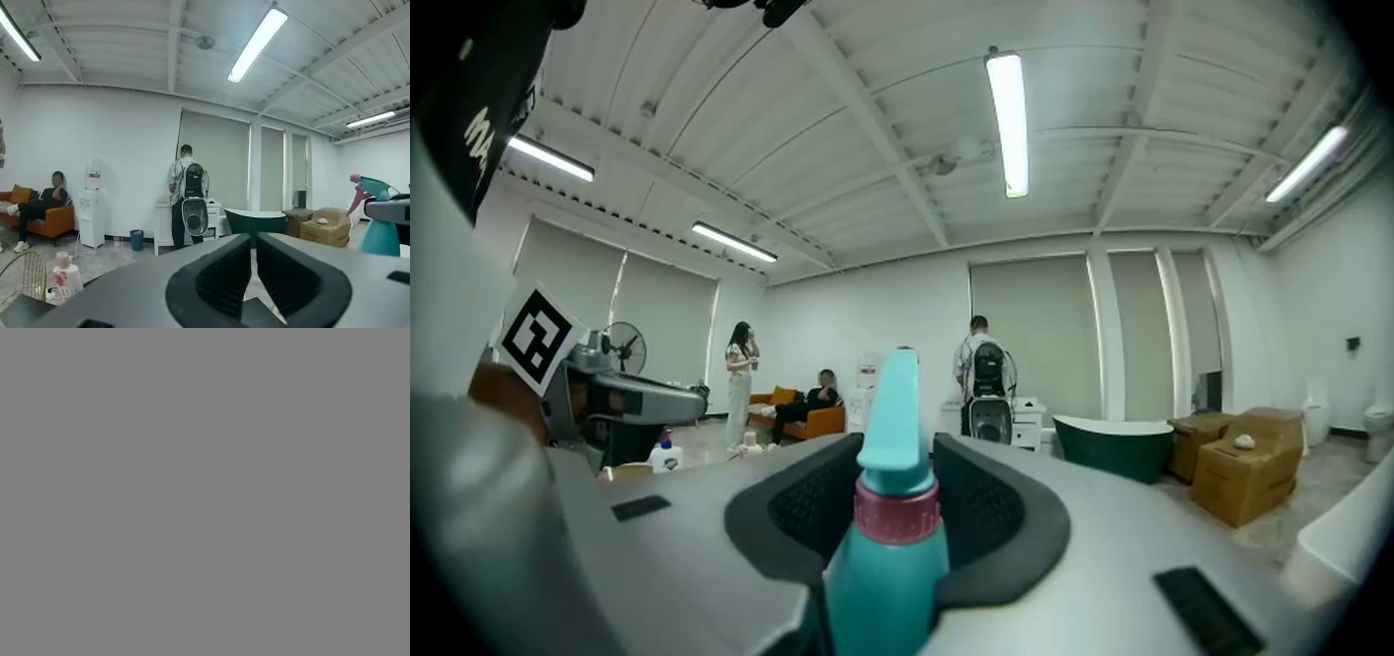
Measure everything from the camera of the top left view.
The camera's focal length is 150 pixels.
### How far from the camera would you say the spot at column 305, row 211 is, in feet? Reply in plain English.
It's 8.1 feet away.

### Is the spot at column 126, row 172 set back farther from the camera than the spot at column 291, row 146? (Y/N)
N.

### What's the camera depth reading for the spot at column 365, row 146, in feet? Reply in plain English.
8.5 feet or so.

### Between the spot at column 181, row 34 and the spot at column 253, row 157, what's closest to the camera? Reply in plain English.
The spot at column 181, row 34 sits closer.

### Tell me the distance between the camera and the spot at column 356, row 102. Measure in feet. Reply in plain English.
It's 6.1 feet away.

